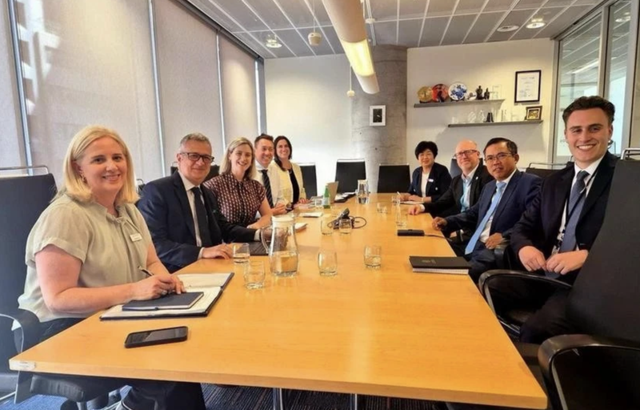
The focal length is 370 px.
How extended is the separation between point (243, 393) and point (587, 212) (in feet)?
6.15

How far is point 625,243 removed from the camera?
3.72 feet

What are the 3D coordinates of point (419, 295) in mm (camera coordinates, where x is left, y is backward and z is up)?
(-313, -1159, -286)

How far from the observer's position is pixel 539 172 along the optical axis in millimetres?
3004

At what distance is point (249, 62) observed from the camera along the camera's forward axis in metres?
6.43

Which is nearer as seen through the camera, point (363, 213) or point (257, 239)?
point (257, 239)

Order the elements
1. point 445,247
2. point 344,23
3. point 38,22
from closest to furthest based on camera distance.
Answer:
point 445,247
point 344,23
point 38,22

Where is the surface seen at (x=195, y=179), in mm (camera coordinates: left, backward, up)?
(676, -2004, 137)

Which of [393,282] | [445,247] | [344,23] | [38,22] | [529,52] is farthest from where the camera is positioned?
[529,52]

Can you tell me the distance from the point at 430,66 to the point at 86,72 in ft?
16.4

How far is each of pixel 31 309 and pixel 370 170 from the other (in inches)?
211

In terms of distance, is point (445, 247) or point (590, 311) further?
point (445, 247)

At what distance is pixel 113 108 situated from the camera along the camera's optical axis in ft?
10.9

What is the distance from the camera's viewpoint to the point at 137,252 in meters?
1.42

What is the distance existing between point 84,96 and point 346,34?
7.18ft

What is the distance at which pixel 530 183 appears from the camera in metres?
2.32

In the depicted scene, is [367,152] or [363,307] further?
[367,152]

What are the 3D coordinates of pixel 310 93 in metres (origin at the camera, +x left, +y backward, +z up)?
(0.17, -6.69, 2.02)

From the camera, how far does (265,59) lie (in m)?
6.74

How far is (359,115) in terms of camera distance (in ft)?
20.3

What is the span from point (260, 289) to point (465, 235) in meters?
2.25

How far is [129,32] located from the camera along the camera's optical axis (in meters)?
3.50

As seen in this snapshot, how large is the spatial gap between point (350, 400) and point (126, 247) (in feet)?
4.14
